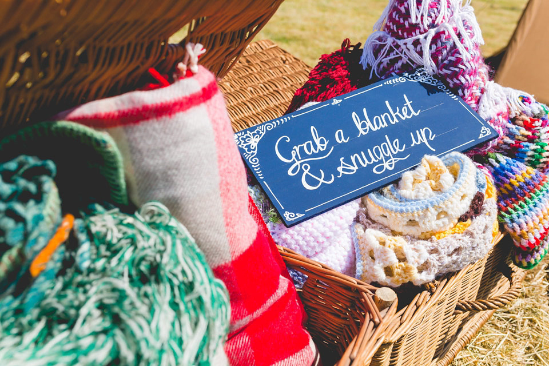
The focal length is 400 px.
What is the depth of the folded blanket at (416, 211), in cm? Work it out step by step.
Edges: (352, 227), (497, 227)
Real size: about 23.7 cm
Size in pixels = 497 - 352 = 145 px
Depth = focal length * real size / size in pixels = 400 * 23.7 / 145 = 65.4 cm
